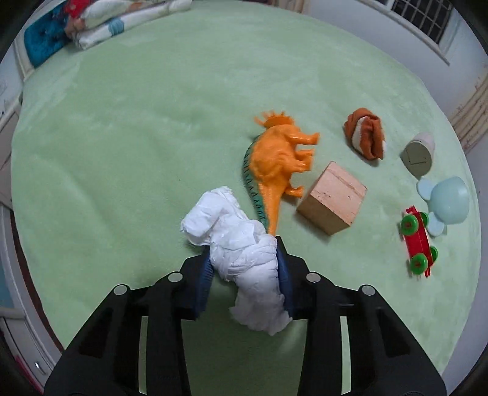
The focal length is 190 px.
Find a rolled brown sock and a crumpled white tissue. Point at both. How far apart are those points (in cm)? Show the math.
Rolled brown sock: at (366, 137), depth ≈ 15.7 cm
Crumpled white tissue: at (241, 253), depth ≈ 9.4 cm
Offset in the image plane ≈ 15.7 cm
Depth offset = 15.7 − 9.4 = 6.3 cm
Straight-line distance = √(offset in the image plane² + depth offset²) = √(15.7² + 6.3²) = 16.9 cm
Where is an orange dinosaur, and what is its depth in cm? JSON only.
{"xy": [274, 164], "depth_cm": 12.5}
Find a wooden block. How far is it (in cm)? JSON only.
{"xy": [332, 198], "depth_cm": 11.4}
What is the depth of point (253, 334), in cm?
9.3
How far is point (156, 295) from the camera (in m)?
0.064
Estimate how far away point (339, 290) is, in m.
0.073
